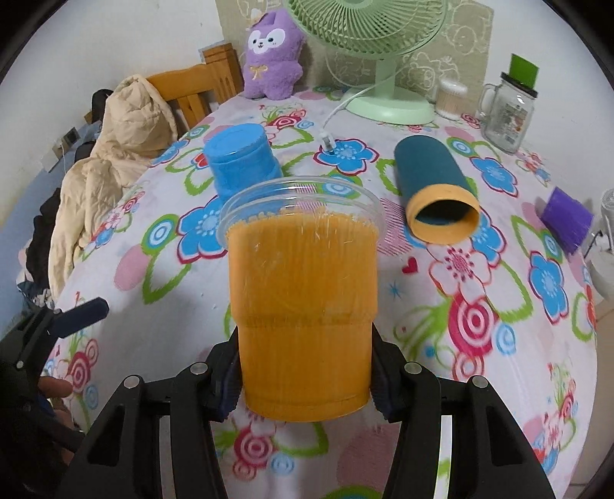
dist the orange cup @ 303,303 to the spot at 381,152?
1. 12.9 cm 2. 18.4 cm 3. 37.2 cm 4. 26.1 cm
4
What's the depth to the orange cup @ 303,303?
1. 31.9 cm 2. 7.4 cm 3. 15.4 cm
2
What's the range from the camera to the spot at 303,411?
1. 1.0 cm 2. 3.6 cm 3. 1.9 cm 4. 7.0 cm
4
Are the camera and the spot at 378,70 separated by more than 70 cm?
1. Yes 2. No
2
From where the camera stands, is the spot at 381,152 or the spot at 391,375 closer?
1. the spot at 391,375 2. the spot at 381,152
1
The spot at 483,134 — depth?
1. 8.6 cm 2. 28.7 cm 3. 15.7 cm
2
I want the one farther from the camera, the spot at 215,83 or the spot at 349,405.
1. the spot at 349,405 2. the spot at 215,83
2
